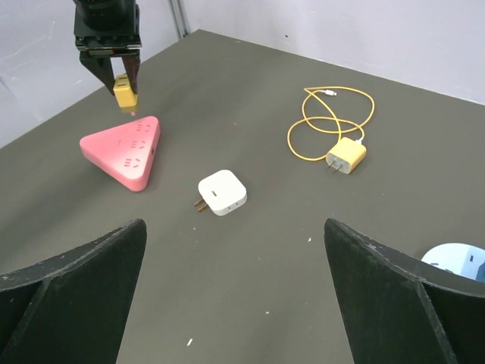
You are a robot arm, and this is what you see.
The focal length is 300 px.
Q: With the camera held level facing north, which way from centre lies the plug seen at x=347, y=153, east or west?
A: East.
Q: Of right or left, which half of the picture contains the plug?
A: Right.
